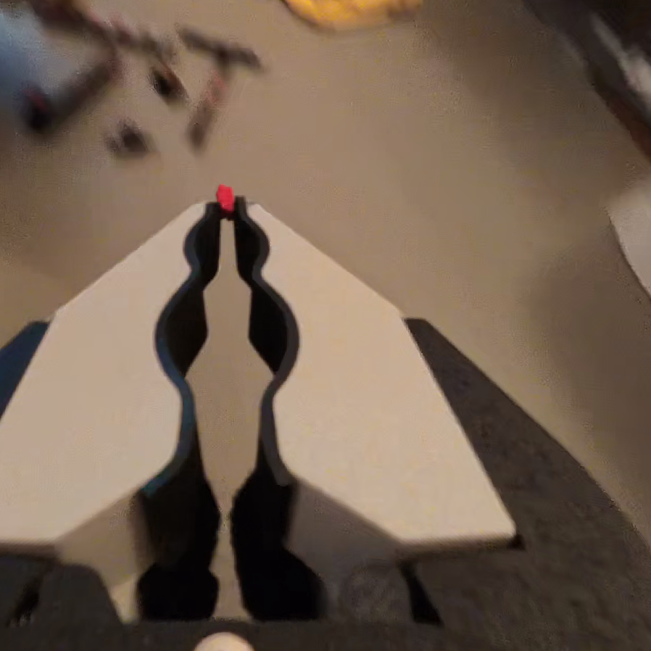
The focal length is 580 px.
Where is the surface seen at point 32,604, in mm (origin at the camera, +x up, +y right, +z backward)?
(-28, -30, -58)

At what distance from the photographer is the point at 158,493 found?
2.70 inches

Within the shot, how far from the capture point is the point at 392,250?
0.982ft

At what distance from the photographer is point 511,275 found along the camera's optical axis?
31.4 centimetres

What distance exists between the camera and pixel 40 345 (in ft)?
0.280

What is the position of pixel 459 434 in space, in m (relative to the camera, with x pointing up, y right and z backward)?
(-0.014, 0.016, -0.081)

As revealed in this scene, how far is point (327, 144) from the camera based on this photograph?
323 mm

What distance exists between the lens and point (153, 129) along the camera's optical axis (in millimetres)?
291

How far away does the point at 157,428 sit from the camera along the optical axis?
0.249 feet

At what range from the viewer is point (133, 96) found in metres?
0.298

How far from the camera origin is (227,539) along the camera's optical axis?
213 millimetres

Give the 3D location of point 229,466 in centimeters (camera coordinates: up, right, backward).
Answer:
(-5.3, -3.9, -22.4)
